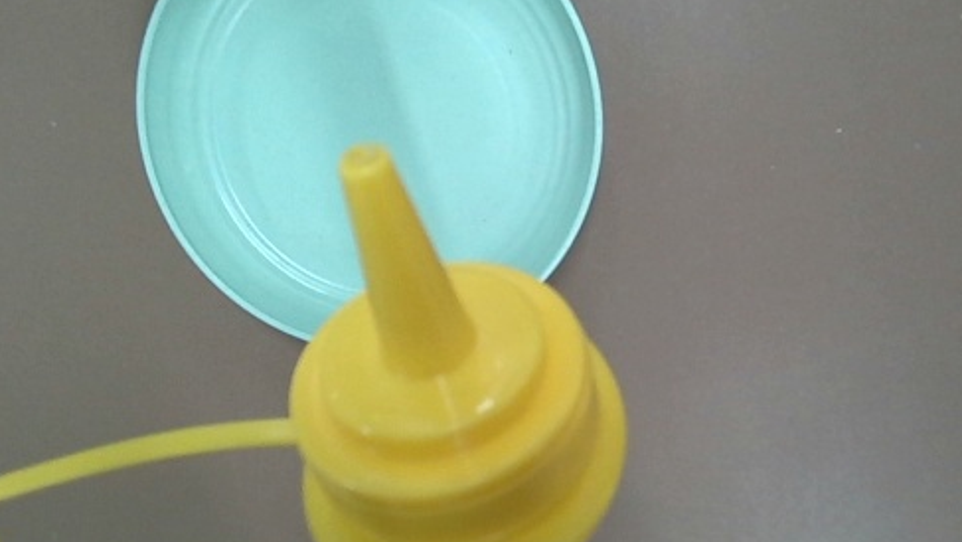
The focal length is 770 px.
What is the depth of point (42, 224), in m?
0.36
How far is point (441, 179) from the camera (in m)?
0.35
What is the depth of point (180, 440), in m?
0.38
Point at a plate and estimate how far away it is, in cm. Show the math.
Position in the image: (352, 10)
Endpoints: (143, 149), (585, 38)
Size in the image = √((585 − 143)² + (149 − 38)²) = 456 px
Real size ≈ 19.6 cm
Depth = focal length × real size / size in the image = 770 × 19.6 / 456 = 33.1 cm
